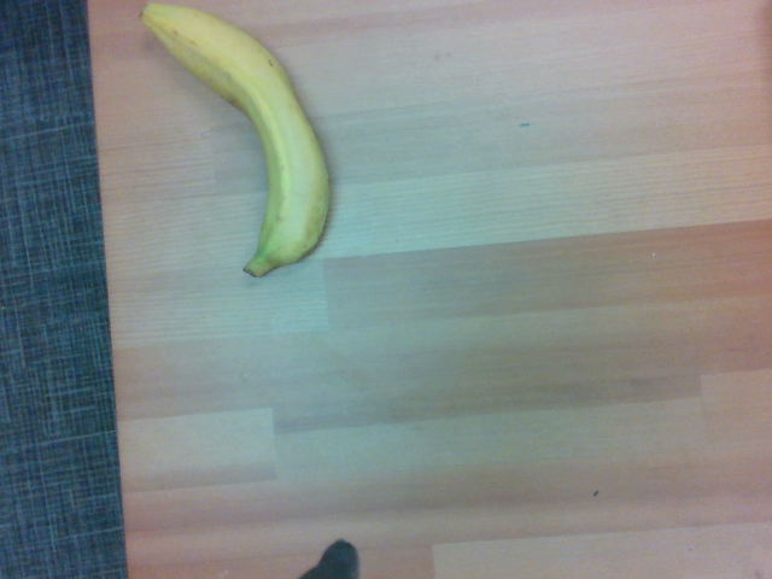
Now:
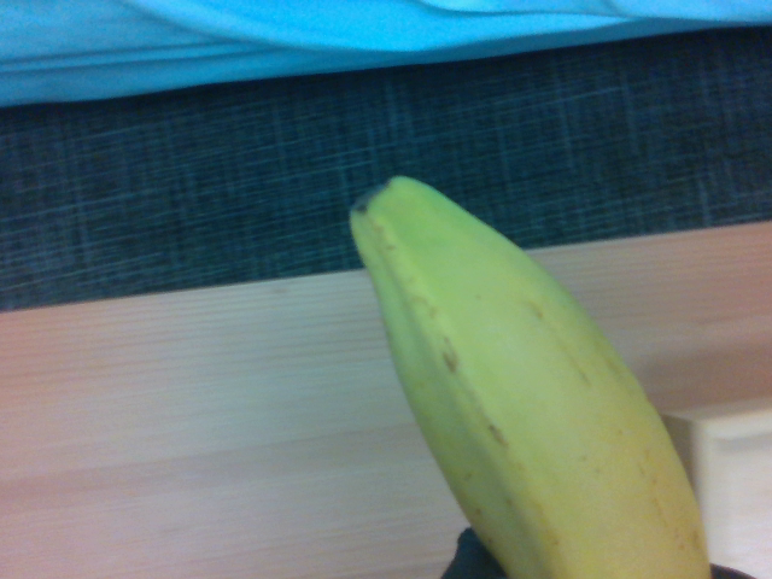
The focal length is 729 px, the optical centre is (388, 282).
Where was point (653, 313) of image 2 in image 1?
out of view
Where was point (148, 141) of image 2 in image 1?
out of view
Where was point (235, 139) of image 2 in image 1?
out of view
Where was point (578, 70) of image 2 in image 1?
out of view
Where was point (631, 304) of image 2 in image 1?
out of view
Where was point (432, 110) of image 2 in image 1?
out of view
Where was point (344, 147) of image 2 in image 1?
out of view
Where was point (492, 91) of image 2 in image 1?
out of view
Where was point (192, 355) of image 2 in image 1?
out of view
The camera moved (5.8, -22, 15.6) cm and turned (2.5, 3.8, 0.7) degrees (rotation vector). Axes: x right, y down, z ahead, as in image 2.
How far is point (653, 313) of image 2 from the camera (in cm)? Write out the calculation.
In image 1: out of view, so can't triangulate
Depth ~ 36.9 cm
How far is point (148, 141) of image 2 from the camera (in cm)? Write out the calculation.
In image 1: out of view, so can't triangulate
Depth ~ 86.0 cm
